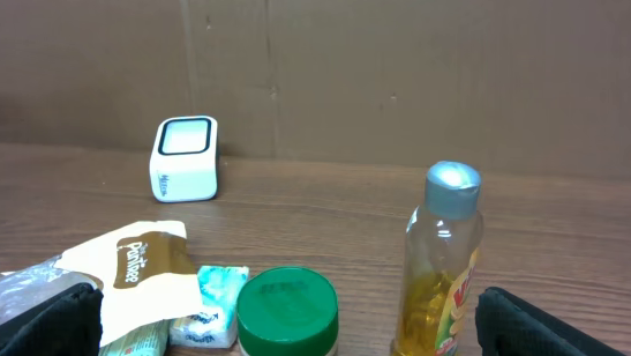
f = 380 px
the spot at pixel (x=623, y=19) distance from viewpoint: 19.0 in
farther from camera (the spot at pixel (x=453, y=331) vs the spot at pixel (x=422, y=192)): the spot at pixel (x=422, y=192)
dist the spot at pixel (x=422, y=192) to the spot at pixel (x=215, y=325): 13.9 in
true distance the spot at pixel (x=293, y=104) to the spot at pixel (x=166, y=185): 9.3 in
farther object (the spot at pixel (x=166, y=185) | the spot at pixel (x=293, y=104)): the spot at pixel (x=293, y=104)
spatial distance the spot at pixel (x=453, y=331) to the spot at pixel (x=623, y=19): 18.9 in
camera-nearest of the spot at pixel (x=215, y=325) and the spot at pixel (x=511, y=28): the spot at pixel (x=215, y=325)
